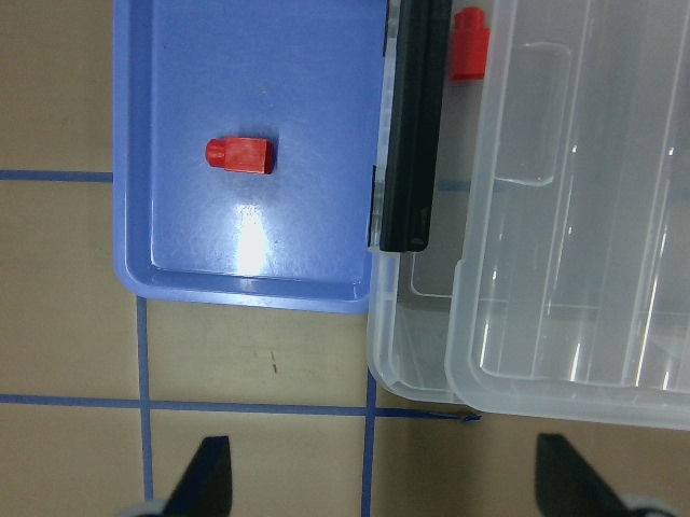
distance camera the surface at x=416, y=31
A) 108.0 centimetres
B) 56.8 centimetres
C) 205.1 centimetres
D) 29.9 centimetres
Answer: D) 29.9 centimetres
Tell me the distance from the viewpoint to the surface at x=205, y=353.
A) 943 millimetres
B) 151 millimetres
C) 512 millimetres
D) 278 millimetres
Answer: C) 512 millimetres
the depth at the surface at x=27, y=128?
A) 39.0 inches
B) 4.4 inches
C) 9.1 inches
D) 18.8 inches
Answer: D) 18.8 inches
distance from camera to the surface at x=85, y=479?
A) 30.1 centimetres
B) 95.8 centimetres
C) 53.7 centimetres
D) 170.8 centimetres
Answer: C) 53.7 centimetres
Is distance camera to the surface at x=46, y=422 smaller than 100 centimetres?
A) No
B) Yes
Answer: B) Yes
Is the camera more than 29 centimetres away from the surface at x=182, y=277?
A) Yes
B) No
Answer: A) Yes
